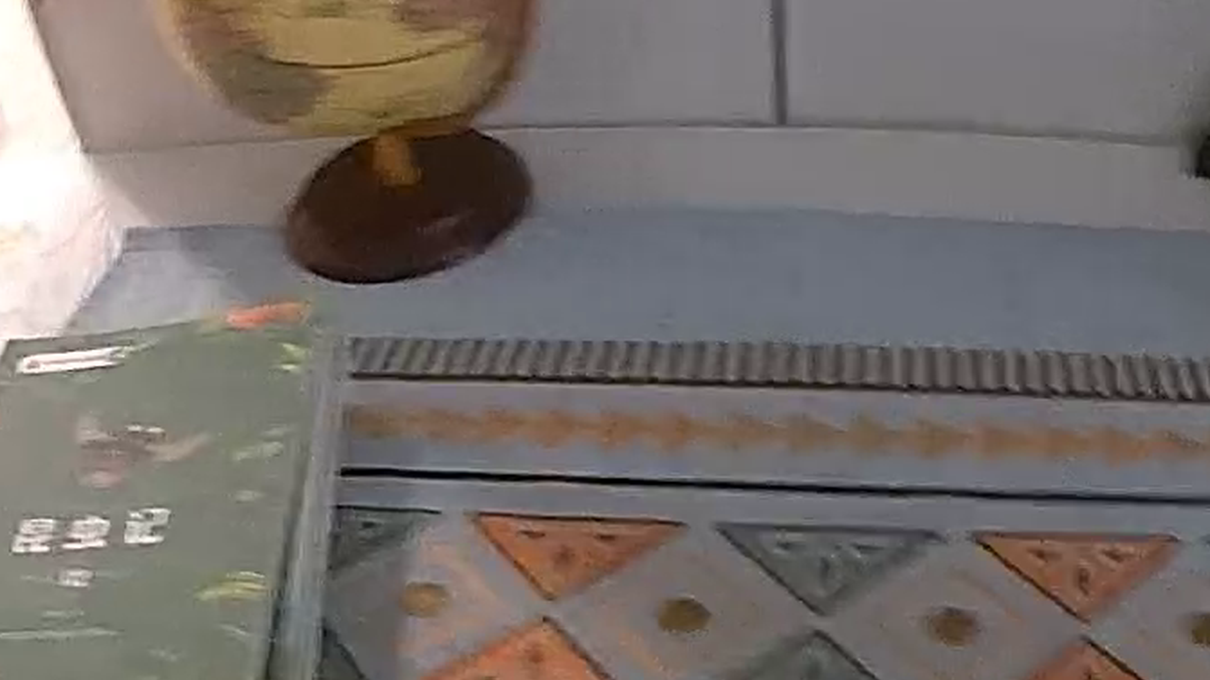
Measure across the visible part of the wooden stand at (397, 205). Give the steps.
Actual size ≈ 13.6 cm
Edges: (286, 221), (529, 187)
Size in the image = sqrt((529 - 286)^2 + (221 - 187)^2) = 245 px
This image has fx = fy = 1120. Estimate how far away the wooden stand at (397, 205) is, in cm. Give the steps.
Distance = focal length * actual size / size in the image = 1120 * 13.6 / 245 = 62.2 cm
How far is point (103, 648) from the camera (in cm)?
33.7
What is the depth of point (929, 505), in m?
0.43
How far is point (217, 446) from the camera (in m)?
0.40
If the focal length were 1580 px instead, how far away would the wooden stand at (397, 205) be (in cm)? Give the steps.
Distance = focal length * actual size / size in the image = 1580 * 13.6 / 245 = 87.7 cm
